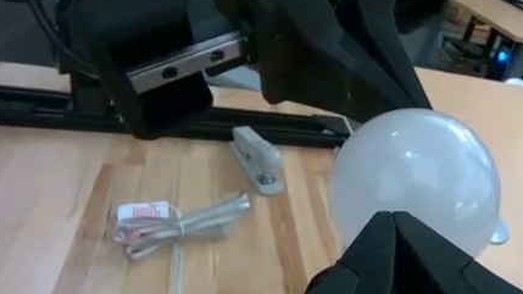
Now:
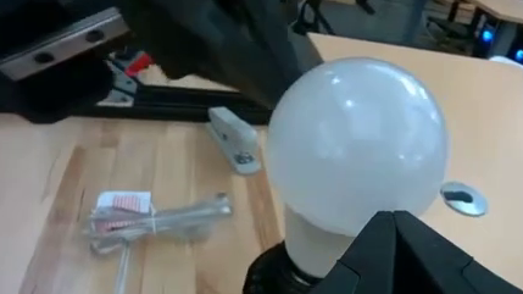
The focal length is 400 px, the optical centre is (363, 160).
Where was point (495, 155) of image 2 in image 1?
[515, 181]
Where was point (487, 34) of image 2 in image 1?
[502, 55]
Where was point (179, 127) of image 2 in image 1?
[203, 146]
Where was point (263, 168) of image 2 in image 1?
[286, 190]
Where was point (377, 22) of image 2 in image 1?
hidden
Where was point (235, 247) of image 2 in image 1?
[258, 269]
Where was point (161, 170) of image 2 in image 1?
[185, 188]
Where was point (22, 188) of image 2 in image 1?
[52, 203]
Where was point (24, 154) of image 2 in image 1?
[55, 169]
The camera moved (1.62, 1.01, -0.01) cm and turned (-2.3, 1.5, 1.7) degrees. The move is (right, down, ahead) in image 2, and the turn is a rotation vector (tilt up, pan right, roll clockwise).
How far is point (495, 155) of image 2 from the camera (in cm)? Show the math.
In image 1: (515, 181)
Lens distortion: small
Corrected for the turn = (515, 181) rotated by (2.3, -1.5, -1.7) degrees = (503, 160)
Parallax in x = 503 - 495 = 8 px, too small to triangulate
Depth ~ 74.1 cm
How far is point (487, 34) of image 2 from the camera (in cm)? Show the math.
In image 1: (502, 55)
Lens distortion: small
Corrected for the turn = (502, 55) rotated by (2.3, -1.5, -1.7) degrees = (488, 35)
Parallax in x = 488 - 487 = 1 px, too small to triangulate
Depth ~ 320.5 cm
